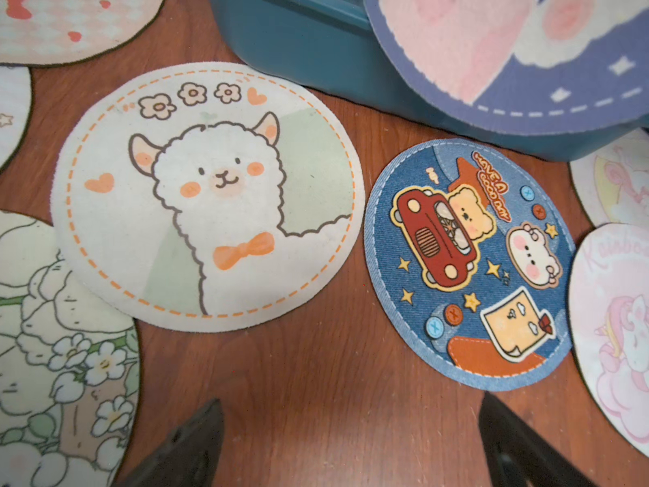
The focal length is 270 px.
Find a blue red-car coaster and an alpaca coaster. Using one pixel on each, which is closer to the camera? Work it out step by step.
Blue red-car coaster: pixel (467, 261), depth ≈ 19.8 cm
Alpaca coaster: pixel (206, 198), depth ≈ 16.7 cm
Depths: 16.7 < 19.8
Closer: alpaca coaster
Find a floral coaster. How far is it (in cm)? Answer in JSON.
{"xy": [33, 350], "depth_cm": 12.8}
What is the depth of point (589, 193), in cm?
25.2
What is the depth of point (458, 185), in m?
0.217
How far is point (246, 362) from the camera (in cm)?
14.8
